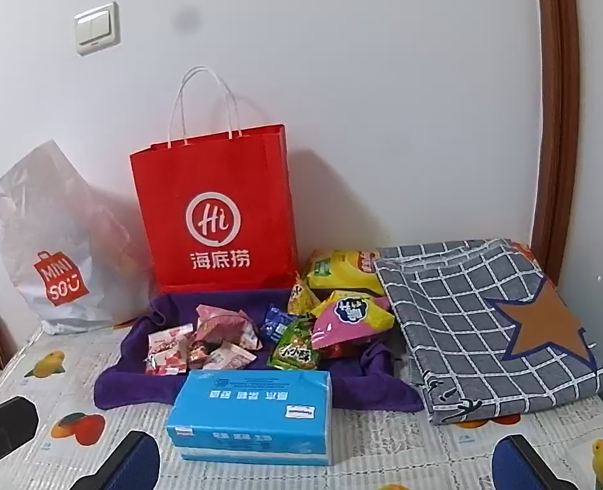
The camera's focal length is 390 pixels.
Of the two, the red paper bag near (214, 215) and the folded checked cloth near (484, 323), the one nearest the camera is the folded checked cloth.
Relative to the camera, point (477, 336) sits at a depth of 0.464 m.
In terms of distance to the camera, between the pink-and-yellow bag near (351, 317) and the blue tissue pack near (255, 422) the larger belongs to the pink-and-yellow bag.
The camera's distance to point (38, 299) is greater than its distance to the green packet near (297, 352) by 0.110 m.
Looking through the camera, point (505, 364) is about 0.411 m away.
Point (591, 162) lies at roughly 0.519 m from the camera.
For the purple cloth near (128, 383) versus the yellow bag near (341, 269), the deeper object is the yellow bag.
